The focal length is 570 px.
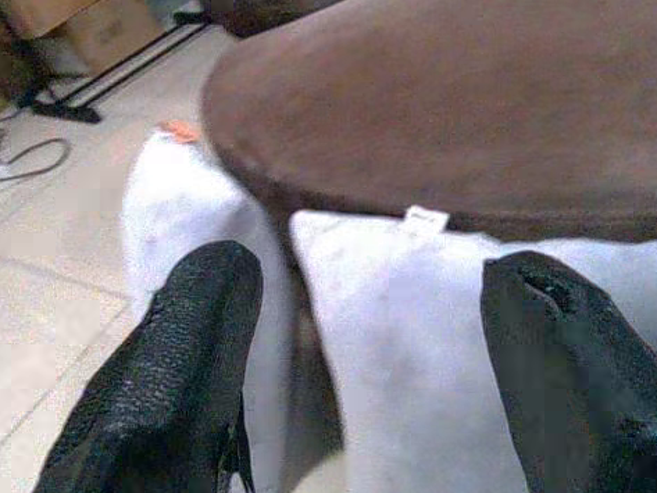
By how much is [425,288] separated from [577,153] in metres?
0.138

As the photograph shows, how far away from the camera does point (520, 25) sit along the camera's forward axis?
18.58 inches

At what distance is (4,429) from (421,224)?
799 millimetres

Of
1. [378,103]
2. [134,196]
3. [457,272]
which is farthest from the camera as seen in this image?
[134,196]

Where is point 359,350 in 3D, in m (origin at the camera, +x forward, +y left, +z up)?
(0.395, -0.021, -0.072)

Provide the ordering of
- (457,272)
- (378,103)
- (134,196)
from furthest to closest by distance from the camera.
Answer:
(134,196) > (378,103) > (457,272)

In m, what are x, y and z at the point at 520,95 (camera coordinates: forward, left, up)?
(0.416, -0.142, 0.112)

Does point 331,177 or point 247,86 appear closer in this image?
point 331,177

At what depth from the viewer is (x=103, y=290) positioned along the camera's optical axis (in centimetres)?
106.8

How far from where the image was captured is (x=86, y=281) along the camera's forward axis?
110.5 centimetres

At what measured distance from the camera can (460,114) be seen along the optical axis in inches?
16.71

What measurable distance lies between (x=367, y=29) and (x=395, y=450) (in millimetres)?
386

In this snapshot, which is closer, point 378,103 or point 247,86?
point 378,103

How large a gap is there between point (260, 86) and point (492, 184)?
27.6 cm

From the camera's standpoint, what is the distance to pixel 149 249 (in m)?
0.534

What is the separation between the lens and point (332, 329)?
1.357 ft

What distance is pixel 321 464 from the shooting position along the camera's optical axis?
69.2 centimetres

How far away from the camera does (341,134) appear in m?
0.468

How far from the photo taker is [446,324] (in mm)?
347

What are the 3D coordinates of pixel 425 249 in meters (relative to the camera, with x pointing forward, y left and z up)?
(0.368, -0.063, -0.002)

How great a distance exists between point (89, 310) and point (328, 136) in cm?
74.1

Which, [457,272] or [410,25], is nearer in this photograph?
[457,272]

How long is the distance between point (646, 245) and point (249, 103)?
1.239 ft
